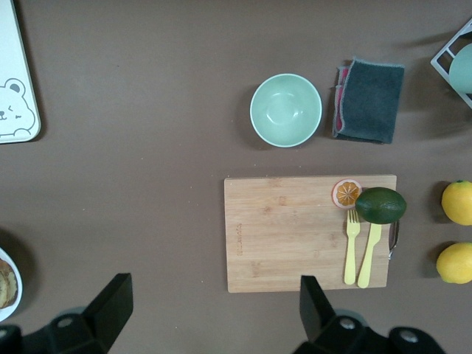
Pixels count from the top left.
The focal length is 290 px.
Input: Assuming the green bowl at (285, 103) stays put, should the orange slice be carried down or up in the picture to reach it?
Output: up
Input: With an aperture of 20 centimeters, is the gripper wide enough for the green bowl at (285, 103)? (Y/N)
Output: Y.
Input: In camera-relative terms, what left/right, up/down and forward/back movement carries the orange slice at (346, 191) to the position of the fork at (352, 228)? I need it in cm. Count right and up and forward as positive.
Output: (1.7, -7.4, 1.3)
